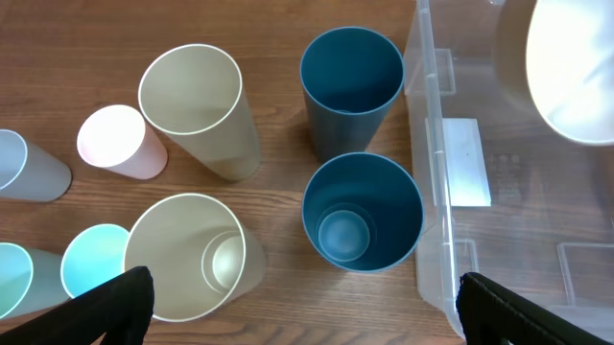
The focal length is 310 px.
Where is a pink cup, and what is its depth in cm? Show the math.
Pixel: (120, 147)
Opposite edges: (115, 171), (134, 109)
Span in the image = sqrt((134 - 115)^2 + (171 - 109)^2) = 65 px
Real span ≈ 7.5 cm
Depth = focal length * real span / span in the image = 310 * 7.5 / 65 = 35.8 cm
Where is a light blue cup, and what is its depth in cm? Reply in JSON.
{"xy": [92, 259], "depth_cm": 33.5}
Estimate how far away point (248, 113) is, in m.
0.303
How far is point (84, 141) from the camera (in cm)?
34.9
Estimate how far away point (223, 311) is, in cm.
36.4
